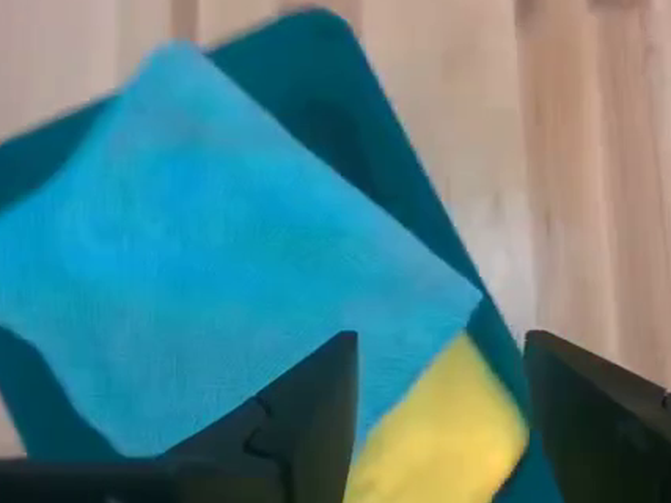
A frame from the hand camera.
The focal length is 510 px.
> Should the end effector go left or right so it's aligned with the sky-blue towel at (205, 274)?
The answer is left.
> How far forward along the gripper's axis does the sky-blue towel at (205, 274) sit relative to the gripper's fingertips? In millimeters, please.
89 millimeters ahead.
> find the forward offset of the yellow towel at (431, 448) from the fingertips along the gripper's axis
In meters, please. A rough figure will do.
I'd say 0.07 meters.
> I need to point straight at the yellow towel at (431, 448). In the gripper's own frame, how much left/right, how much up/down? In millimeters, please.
The gripper should go 5 millimeters to the right and 84 millimeters down.
